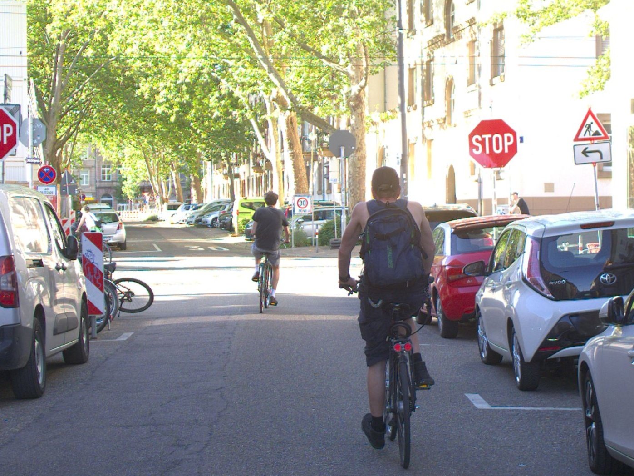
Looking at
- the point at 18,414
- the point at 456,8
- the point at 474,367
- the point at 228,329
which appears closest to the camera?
the point at 18,414

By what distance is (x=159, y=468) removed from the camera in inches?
359

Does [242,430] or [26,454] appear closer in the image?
[26,454]

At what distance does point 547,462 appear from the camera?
31.5ft

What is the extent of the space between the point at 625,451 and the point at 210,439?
2940 mm

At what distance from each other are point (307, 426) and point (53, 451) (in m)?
1.90

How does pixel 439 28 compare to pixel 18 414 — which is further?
pixel 439 28

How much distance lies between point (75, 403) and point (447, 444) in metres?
3.63

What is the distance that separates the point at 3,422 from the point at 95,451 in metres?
1.99

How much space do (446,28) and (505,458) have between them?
2083 inches

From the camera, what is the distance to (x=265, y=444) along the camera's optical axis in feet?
33.1

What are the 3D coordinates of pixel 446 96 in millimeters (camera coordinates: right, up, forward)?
(5105, 5503, 61102)

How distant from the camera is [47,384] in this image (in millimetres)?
12750

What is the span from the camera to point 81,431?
10.8 meters

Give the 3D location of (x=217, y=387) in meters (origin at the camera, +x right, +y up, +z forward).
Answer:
(-0.85, -1.26, 13.19)

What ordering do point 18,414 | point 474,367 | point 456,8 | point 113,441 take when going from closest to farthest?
1. point 113,441
2. point 18,414
3. point 474,367
4. point 456,8

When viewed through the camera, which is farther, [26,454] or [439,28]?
[439,28]

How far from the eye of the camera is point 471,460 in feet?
31.5

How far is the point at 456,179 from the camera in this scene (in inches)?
2357

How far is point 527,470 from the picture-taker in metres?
9.29

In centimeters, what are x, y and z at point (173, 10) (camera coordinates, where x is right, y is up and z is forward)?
(-452, 710, 4890)

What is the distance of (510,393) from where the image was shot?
13.2 m

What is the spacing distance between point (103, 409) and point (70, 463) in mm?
2614
